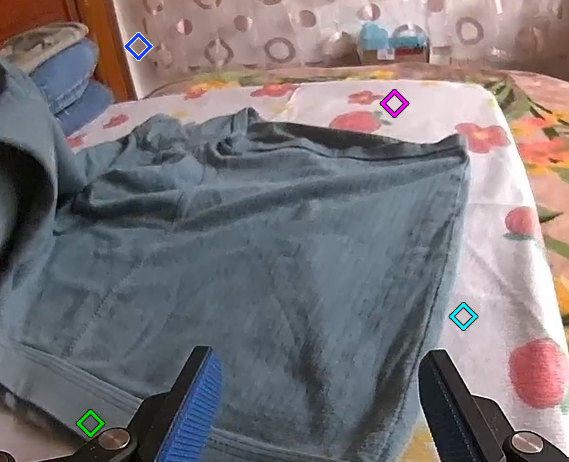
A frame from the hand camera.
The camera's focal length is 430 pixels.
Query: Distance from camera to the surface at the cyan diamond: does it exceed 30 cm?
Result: no
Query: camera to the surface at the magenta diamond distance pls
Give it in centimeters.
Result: 38.9 cm
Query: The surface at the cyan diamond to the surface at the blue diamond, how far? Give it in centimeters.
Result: 247.5 cm
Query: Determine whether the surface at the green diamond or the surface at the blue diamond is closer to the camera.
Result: the surface at the green diamond
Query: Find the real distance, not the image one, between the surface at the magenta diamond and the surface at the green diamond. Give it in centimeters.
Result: 35.9 cm
